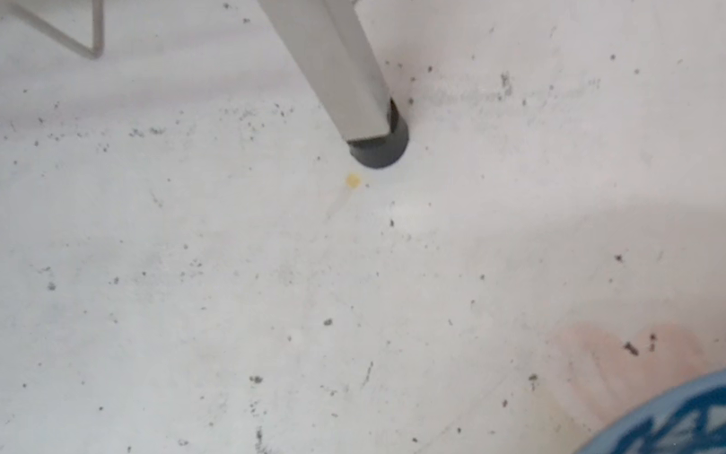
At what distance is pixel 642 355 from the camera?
134 millimetres

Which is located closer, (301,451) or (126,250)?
(301,451)

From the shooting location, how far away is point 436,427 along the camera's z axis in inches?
5.60

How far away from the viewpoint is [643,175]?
0.483 ft

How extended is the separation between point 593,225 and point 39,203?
0.509 feet

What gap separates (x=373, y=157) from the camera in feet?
0.539

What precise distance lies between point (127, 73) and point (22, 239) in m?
0.053

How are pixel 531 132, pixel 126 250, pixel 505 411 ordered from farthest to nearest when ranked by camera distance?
1. pixel 126 250
2. pixel 531 132
3. pixel 505 411

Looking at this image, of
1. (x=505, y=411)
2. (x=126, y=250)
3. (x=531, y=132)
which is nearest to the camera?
(x=505, y=411)

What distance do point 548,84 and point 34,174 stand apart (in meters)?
0.148

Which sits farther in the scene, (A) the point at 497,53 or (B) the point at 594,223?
(A) the point at 497,53

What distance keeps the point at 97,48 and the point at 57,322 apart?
0.246 feet

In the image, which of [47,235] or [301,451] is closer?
[301,451]

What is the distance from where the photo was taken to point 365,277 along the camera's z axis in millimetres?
160

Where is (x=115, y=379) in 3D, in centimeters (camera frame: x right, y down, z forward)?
(-6.5, 4.0, 17.0)

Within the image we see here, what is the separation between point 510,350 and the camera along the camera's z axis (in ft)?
0.469

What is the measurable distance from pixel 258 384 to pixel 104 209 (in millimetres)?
67

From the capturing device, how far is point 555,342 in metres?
0.140

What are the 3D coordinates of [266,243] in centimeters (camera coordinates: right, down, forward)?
(-2.5, 0.6, 17.0)

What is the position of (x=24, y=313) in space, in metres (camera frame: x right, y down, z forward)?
(-0.092, 0.025, 0.184)

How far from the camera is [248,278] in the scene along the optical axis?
16.9 centimetres

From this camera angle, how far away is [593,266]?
144mm

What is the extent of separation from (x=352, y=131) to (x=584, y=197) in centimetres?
6.0
